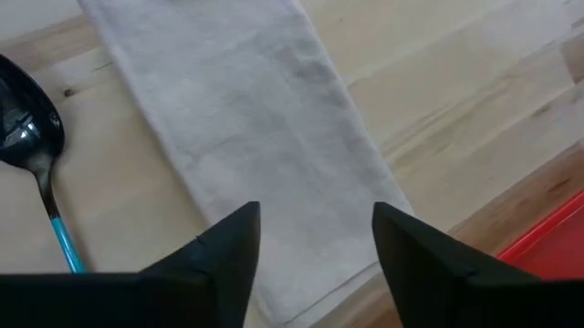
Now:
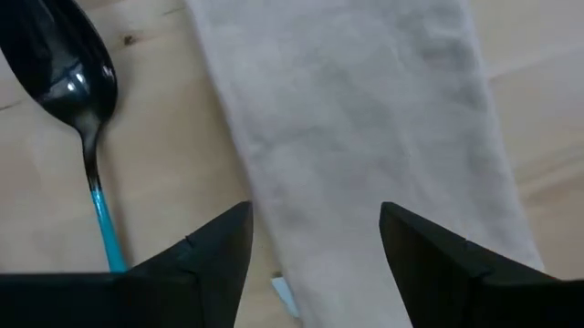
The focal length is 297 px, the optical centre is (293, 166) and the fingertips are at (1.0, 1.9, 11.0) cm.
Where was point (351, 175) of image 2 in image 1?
[265, 169]
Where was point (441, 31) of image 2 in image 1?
[305, 57]
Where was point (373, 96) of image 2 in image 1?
[269, 109]
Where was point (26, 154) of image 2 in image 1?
out of view
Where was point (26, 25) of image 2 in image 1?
out of view
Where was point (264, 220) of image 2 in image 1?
[203, 214]
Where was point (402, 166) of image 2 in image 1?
[301, 156]
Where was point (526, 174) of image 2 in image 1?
[387, 146]
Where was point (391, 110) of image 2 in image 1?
[284, 117]
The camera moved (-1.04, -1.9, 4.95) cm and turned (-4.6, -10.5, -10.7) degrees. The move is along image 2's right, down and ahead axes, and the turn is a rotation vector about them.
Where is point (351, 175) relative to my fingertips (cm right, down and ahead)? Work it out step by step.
In image 1: (265, 169)
Lens distortion: small
With the camera's turn undone = (265, 169) rotated by (4.6, 10.5, 10.7) degrees = (321, 145)
Disparity in x = 321 - 351 = -30 px
Pixels from centre = 321 - 293 = 28 px
Depth = (focal length * move right - pixels from centre * move ahead) / disparity = (297 * (-1.04) - 28 * 4.95) / (-30) = (-308.88 - 138.6) / (-30) = -447.48 / (-30) = 14.9 cm
Right of the camera = (x - centre x) * depth / focal length = (351 - 293) * 14.9 / 297 = 2.9 cm
Down from the camera = (y - centre y) * depth / focal length = (175 - 166) * 14.9 / 297 = 0.5 cm
Offset = (right, down, depth) - fingertips = (2.9, 0.5, 14.9) - (1.0, 1.9, 11.0) = (1.9, -1.4, 3.9) cm
Would closing now pinch that exact spot? no
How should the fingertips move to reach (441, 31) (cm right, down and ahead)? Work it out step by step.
In image 1: (305, 57)
Lens distortion: small
With the camera's turn undone = (305, 57) rotated by (4.6, 10.5, 10.7) degrees = (386, 35)
Disparity in x = 386 - 441 = -55 px
Pixels from centre = 386 - 293 = 93 px
Depth = (focal length * move right - pixels from centre * move ahead) / disparity = (297 * (-1.04) - 93 * 4.95) / (-55) = (-308.88 - 460.35) / (-55) = -769.23 / (-55) = 14.0 cm
Right of the camera = (x - centre x) * depth / focal length = (441 - 293) * 14.0 / 297 = 7.0 cm
Down from the camera = (y - centre y) * depth / focal length = (31 - 166) * 14.0 / 297 = -6.4 cm
Offset = (right, down, depth) - fingertips = (7.0, -6.4, 14.0) - (1.0, 1.9, 11.0) = (6.0, -8.3, 3.0) cm
Would closing now pinch that exact spot? no
